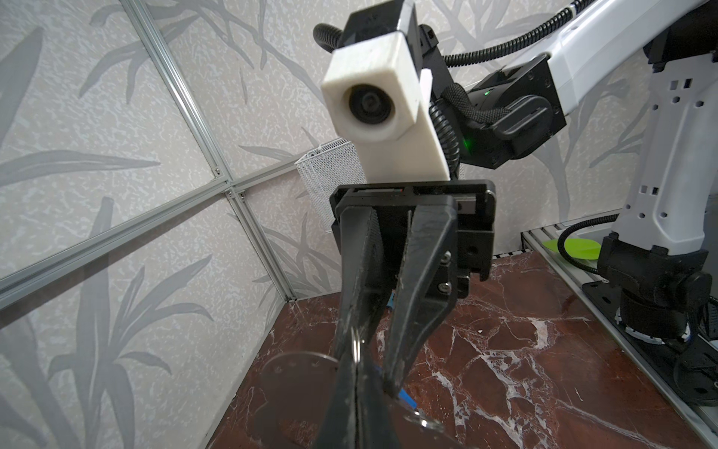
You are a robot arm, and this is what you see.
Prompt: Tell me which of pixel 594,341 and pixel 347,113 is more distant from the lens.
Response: Pixel 594,341

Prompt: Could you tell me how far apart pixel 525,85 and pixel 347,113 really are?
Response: About 177 mm

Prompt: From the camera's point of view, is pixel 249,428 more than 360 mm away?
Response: Yep

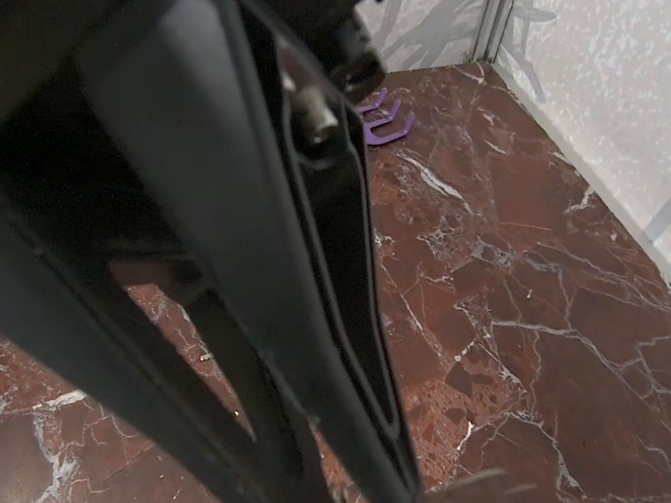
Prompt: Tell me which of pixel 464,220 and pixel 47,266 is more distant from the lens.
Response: Pixel 464,220

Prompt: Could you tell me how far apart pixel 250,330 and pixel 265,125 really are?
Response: About 26 mm

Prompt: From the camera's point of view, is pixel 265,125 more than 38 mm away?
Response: Yep

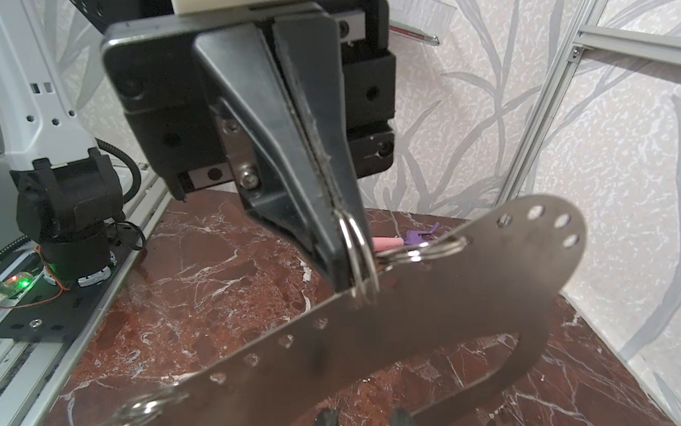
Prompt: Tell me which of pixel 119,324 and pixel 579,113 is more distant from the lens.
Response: Pixel 579,113

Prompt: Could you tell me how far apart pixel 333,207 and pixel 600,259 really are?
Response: About 687 mm

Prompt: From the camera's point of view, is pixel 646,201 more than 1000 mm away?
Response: Nope

